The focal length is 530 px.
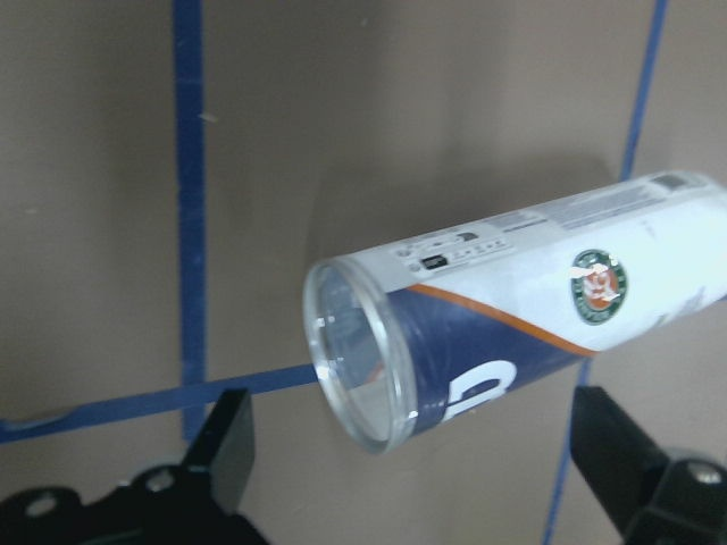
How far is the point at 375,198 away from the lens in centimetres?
21.3

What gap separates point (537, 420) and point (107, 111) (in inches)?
11.16

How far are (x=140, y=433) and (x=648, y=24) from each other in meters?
0.31

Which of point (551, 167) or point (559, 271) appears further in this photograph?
point (551, 167)

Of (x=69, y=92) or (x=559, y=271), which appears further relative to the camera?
(x=559, y=271)

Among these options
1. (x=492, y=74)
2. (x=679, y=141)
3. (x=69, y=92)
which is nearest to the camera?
(x=69, y=92)

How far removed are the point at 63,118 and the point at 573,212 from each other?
0.19 metres

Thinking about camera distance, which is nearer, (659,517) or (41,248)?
(659,517)

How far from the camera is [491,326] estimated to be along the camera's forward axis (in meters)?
0.18

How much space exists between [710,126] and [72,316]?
0.38 metres

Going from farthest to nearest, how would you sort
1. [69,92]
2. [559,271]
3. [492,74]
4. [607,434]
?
1. [492,74]
2. [559,271]
3. [69,92]
4. [607,434]

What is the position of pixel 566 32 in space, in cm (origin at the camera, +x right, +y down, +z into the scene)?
(9.3, -11.3, 24.7)

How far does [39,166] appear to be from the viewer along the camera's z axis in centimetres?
15.0

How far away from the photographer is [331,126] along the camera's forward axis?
0.20m

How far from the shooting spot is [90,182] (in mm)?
159

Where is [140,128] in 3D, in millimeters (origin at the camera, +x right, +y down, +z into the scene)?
(-71, -45, 164)

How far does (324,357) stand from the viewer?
21.5cm

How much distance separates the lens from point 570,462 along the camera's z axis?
14.21 inches

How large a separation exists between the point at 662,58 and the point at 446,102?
160mm

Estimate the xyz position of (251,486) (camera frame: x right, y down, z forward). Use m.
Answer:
(-0.048, 0.089, 0.217)

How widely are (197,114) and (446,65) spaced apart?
0.10m

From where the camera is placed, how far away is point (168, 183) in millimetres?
174

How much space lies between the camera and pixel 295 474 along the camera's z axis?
22.8 cm
